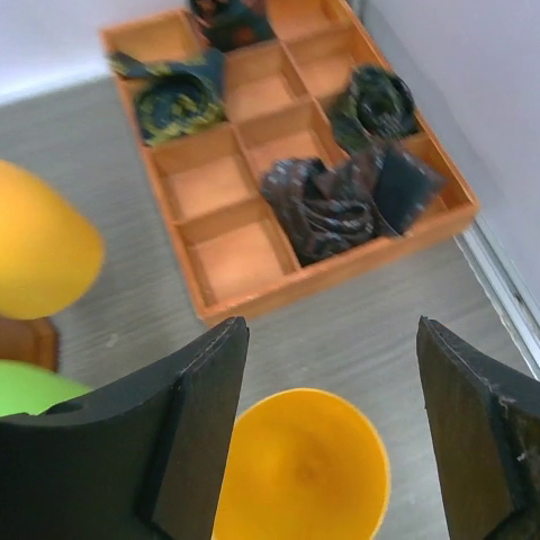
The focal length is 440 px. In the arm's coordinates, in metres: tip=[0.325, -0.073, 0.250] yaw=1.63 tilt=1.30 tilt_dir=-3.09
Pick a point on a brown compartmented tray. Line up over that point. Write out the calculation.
Brown compartmented tray: at (234, 252)
Spot straight below the gripper: (329, 415)
Gap right in the picture ≈ -0.091 m
Gap up in the picture ≈ 0.146 m
Picture right, in the arm's axes = (cos(yaw), sin(yaw)) = (cos(1.63), sin(1.63)) = (-0.059, 0.998)
Picture up, in the arm's axes = (-sin(yaw), cos(yaw)) = (-0.998, -0.059)
Move = gap right · picture right + gap up · picture up = -0.091 · (-0.059, 0.998) + 0.146 · (-0.998, -0.059) = (-0.140, -0.099) m
Goal = tip + move = (0.325, -0.073) + (-0.140, -0.099) = (0.185, -0.172) m
Distance to move = √((-0.140)² + (-0.099)²) = 0.171 m
Lined up already (within 0.02 m)? 0.171 ≥ 0.02, so no
